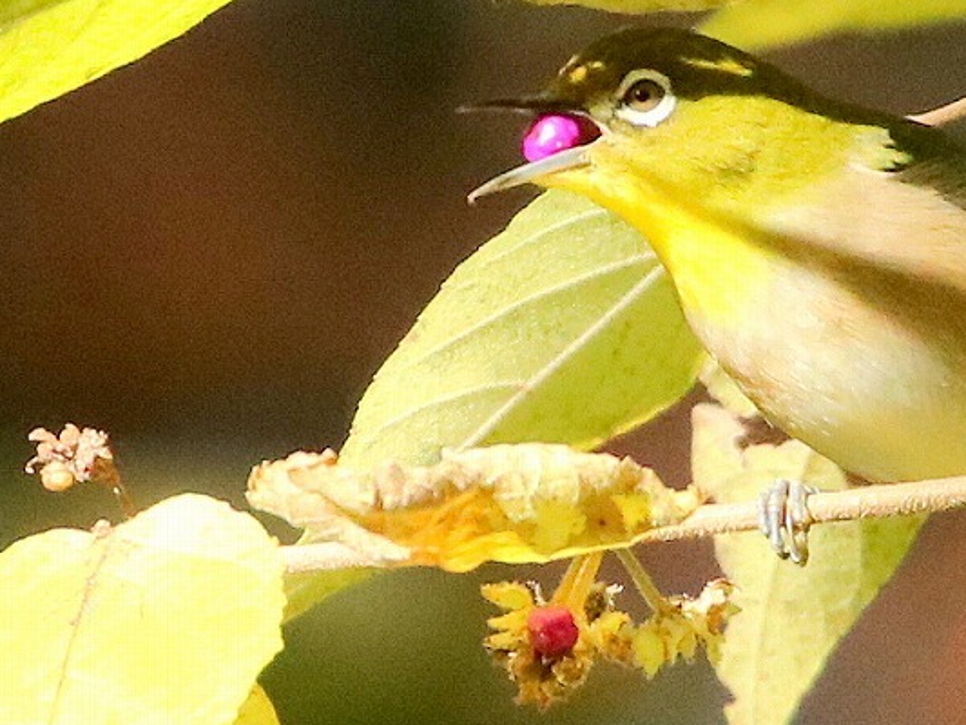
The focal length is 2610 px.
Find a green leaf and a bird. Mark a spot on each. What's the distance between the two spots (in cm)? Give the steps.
Green leaf: at (533, 345), depth ≈ 27.2 cm
Bird: at (878, 274), depth ≈ 29.5 cm
Gap in the image plane ≈ 3.8 cm
Depth gap = 29.5 - 27.2 = 2.3 cm
Straight-line distance = sqrt(gap in the image plane^2 + depth gap^2) = sqrt(3.8^2 + 2.3^2) = 4.4 cm
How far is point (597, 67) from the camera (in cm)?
29.3
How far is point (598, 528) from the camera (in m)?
0.22
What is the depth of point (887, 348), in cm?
29.0
